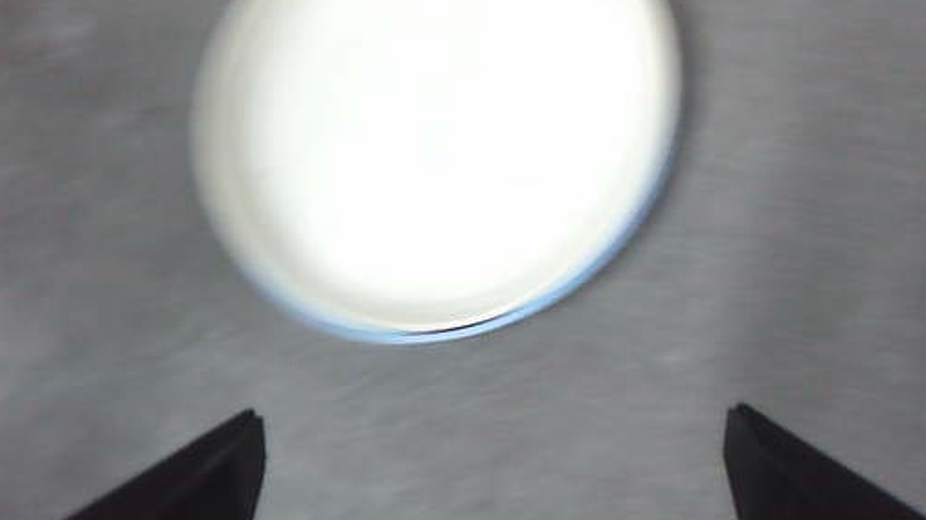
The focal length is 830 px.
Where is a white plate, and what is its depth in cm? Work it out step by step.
Position in the image: (434, 101)
Endpoints: (192, 141), (683, 80)
Span in pixels = sqrt((683 - 192)^2 + (141 - 80)^2) = 495 px
Physical span: about 23.4 cm
Depth = focal length * physical span / span in pixels = 830 * 23.4 / 495 = 39.2 cm
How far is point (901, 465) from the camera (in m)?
0.303
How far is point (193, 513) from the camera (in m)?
0.098
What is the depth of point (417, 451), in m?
0.339
